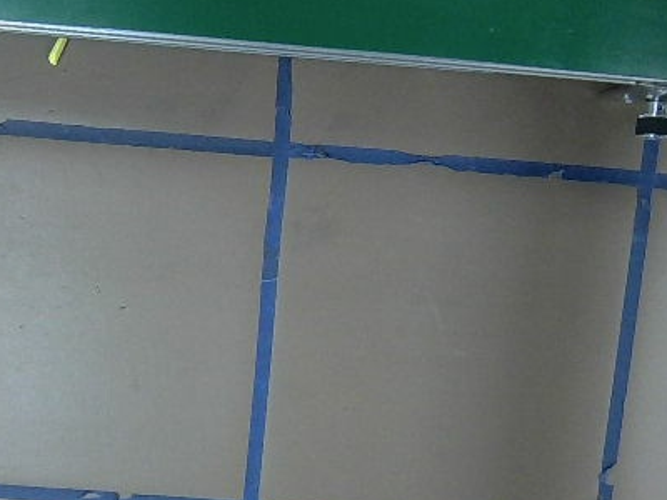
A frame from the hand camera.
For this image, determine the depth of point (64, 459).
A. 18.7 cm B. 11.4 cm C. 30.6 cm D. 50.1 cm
D.
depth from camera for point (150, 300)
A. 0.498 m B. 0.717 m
A.
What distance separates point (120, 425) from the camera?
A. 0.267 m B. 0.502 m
B.
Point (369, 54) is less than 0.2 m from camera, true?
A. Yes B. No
B.
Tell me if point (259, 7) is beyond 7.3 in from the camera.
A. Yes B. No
A.
